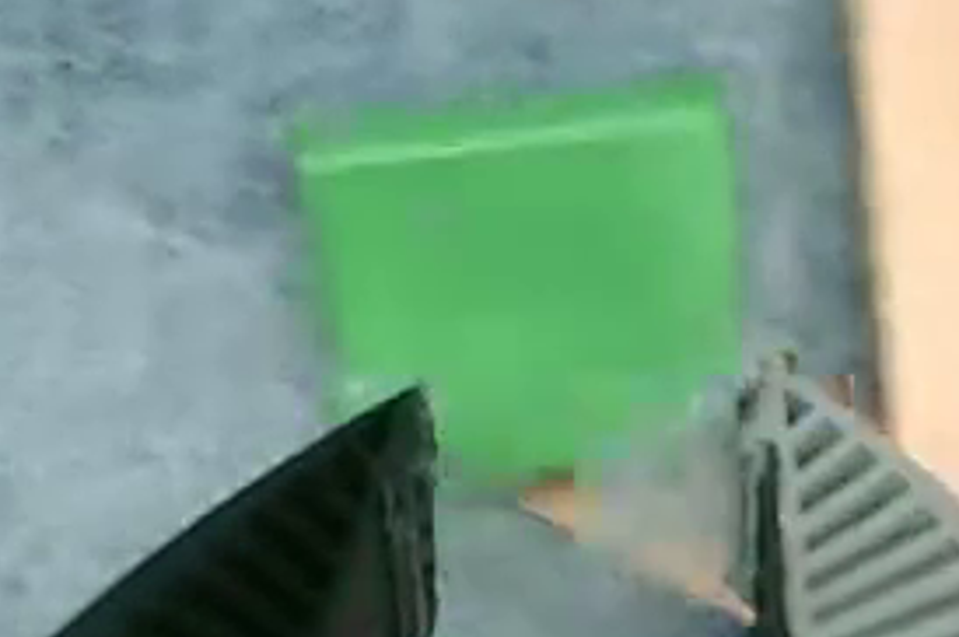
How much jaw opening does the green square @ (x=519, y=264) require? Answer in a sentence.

It measures about 1.5 inches.

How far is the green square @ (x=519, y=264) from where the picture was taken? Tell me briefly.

Approximately 5.3 inches.

